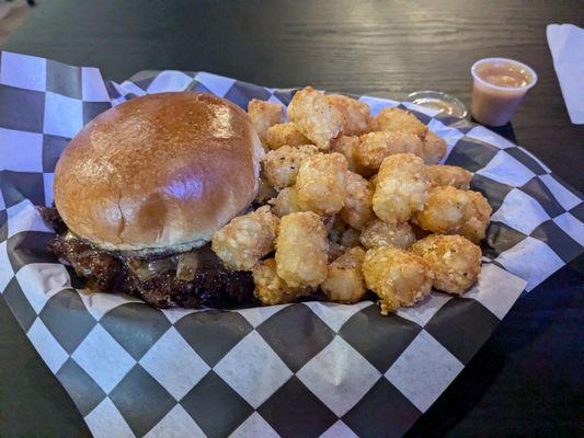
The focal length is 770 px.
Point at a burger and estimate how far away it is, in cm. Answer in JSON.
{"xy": [156, 199], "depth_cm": 41.4}
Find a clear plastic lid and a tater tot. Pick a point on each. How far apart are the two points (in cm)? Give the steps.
Clear plastic lid: pixel (438, 102), depth ≈ 62.5 cm
Tater tot: pixel (455, 212), depth ≈ 43.3 cm
Offset in the image plane ≈ 9.5 cm
Depth offset = 62.5 - 43.3 = 19.2 cm
Distance = sqrt(offset in the image plane^2 + depth offset^2) = sqrt(9.5^2 + 19.2^2) = 21.4 cm
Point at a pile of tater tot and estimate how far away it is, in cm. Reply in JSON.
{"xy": [354, 207], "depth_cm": 45.1}
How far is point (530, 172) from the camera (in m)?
0.500
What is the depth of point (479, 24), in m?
0.727
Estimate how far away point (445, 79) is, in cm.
65.4
